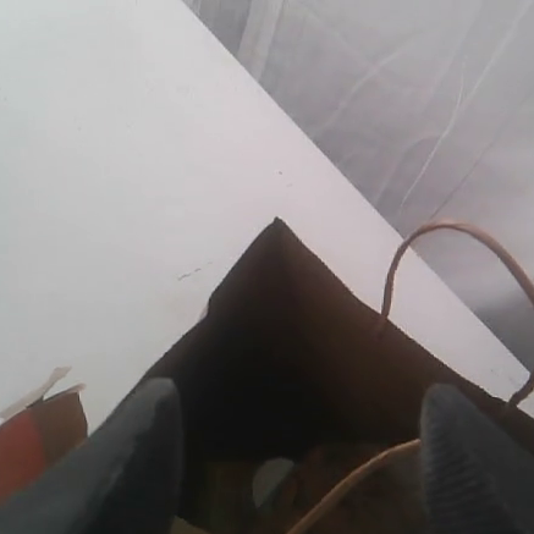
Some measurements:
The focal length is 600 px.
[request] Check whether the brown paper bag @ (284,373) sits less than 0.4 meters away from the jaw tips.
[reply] Yes.
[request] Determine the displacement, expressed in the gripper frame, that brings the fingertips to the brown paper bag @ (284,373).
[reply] 0.007 meters left, then 0.111 meters down, then 0.211 meters forward.
